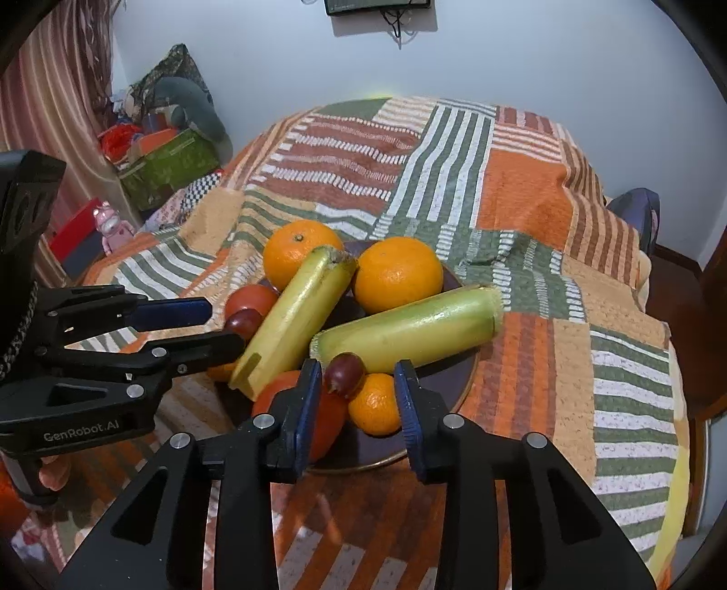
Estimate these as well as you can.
> Is the grape small enough across to fit a 0.3 in opening? Return a boolean.
False
> Which is further into the scene, the grape or the plate? Tell me briefly.
Looks like the plate.
